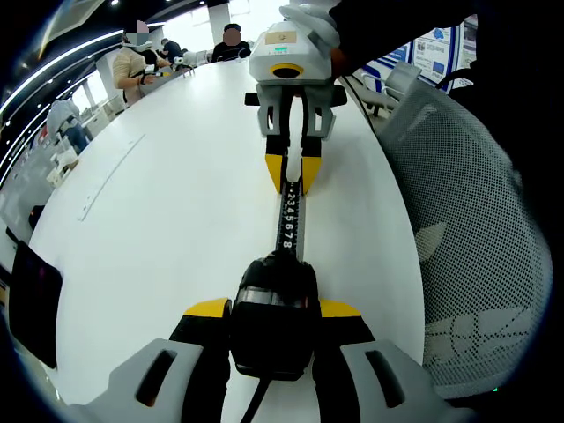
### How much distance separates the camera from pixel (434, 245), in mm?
Roughly 181mm from the viewpoint.

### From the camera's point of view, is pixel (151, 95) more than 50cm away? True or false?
True

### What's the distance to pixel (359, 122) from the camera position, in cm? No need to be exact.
That's 35cm.

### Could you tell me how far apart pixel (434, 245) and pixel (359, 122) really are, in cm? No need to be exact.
Roughly 30cm in a straight line.

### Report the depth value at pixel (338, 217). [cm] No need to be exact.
That's 21cm.

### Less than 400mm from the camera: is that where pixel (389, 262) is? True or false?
True

